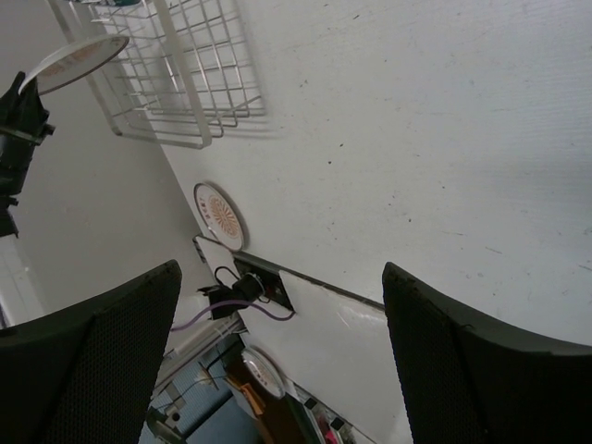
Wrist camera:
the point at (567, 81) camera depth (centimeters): 25.6
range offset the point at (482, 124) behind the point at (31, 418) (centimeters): 24.6
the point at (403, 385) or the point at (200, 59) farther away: point at (200, 59)
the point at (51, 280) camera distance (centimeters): 86.5
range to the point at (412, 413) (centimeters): 11.0
